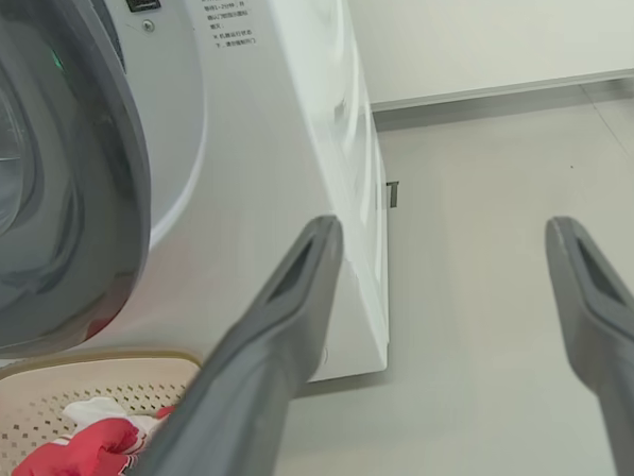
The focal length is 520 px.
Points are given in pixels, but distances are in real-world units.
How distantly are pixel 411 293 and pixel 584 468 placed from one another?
316 mm

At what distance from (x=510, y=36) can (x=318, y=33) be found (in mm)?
575

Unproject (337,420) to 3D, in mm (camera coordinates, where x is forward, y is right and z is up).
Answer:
(592, 23, -202)

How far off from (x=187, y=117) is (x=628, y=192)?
26.69 inches

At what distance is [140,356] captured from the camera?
0.56 metres

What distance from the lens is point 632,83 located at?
1025mm

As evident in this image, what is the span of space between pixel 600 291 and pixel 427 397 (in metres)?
0.53

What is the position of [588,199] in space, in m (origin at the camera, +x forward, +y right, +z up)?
(0.769, 0.431, 0.063)

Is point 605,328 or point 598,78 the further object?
point 598,78

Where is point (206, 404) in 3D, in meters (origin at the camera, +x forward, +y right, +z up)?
(0.071, -0.014, -0.021)

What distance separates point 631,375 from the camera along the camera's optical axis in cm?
6.7

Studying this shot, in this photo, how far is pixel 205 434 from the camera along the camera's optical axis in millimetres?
67

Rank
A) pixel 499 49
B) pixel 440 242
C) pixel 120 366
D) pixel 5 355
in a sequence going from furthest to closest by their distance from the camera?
pixel 499 49
pixel 440 242
pixel 120 366
pixel 5 355

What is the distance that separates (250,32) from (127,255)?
172 mm

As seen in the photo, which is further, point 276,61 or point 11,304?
point 11,304

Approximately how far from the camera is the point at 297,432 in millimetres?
592

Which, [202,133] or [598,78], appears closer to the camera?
[202,133]

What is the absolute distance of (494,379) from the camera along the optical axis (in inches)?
22.62

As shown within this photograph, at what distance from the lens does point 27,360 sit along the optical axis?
57.6 centimetres

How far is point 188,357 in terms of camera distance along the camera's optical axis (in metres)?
0.54

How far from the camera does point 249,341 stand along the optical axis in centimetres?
8.1

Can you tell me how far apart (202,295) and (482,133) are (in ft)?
2.30

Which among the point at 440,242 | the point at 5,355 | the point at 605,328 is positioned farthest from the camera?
the point at 440,242
